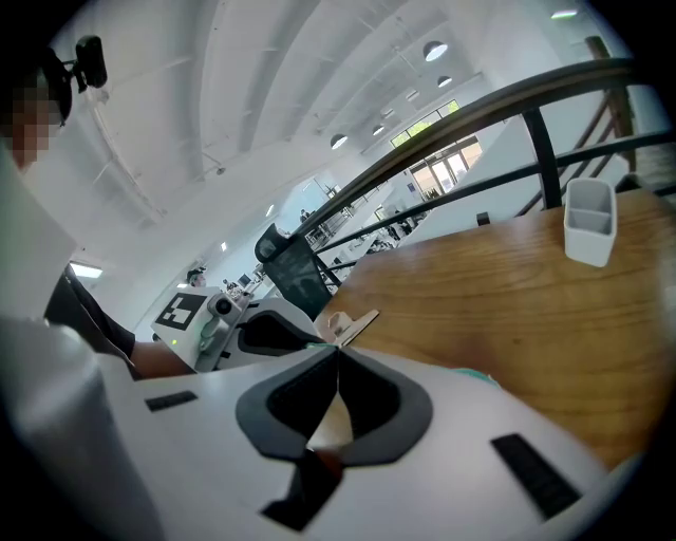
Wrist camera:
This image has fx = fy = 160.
<question>For the point at 212,234 and the point at 386,189, whose distance to the camera is larger?</question>
<answer>the point at 386,189</answer>
<question>From this vantage point, how far off is the point at 364,331? (in mm)</question>
<answer>~368 mm</answer>
<question>Which is at a greater distance from the camera, the point at 451,246 or the point at 282,269?</question>
<answer>the point at 282,269</answer>
<question>What distance separates the point at 220,210 from the camera? (in mm)</question>
<answer>~3589 mm</answer>
<question>From the point at 282,269, how far is the point at 451,246? (in mm)</question>
<answer>~1004 mm</answer>
<question>Is the point at 473,287 at less than 190 mm from the camera? Reply YES or NO.</question>
<answer>NO</answer>
